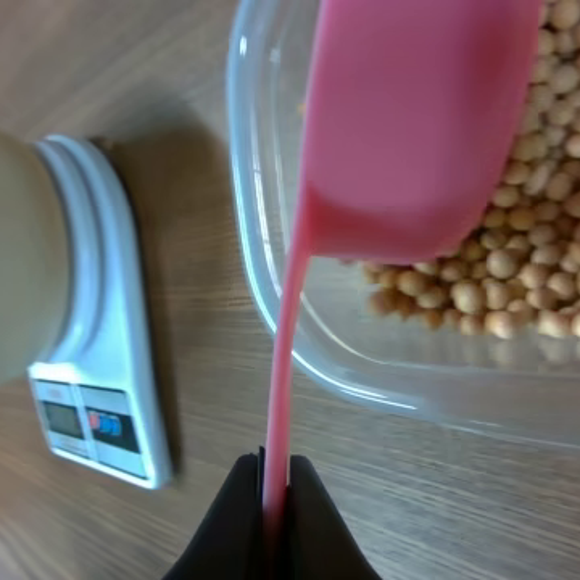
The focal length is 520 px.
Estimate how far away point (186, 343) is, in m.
0.286
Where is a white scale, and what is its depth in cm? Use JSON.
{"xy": [92, 379], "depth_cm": 32.2}
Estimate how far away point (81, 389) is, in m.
0.336
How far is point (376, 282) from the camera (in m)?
0.145
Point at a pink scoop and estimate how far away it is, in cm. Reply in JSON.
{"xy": [421, 62], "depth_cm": 9.2}
